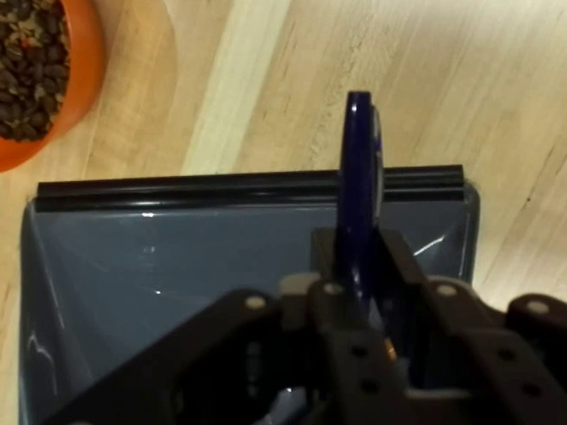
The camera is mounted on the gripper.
Q1. Give me the range from the camera to the black-lipped grey dustpan at (146, 252).
A1. The black-lipped grey dustpan at (146, 252) appears at a camera distance of 0.288 m.

Q2. Of the dark blue pen at (358, 157) and the orange bowl at (84, 69), is the latter farther from the camera? Return a boolean.
A2. true

Q3. Tell me the distance from the viewpoint to the spot at pixel (340, 380).
A3. Along the camera's viewing axis, the spot at pixel (340, 380) is 0.089 m out.

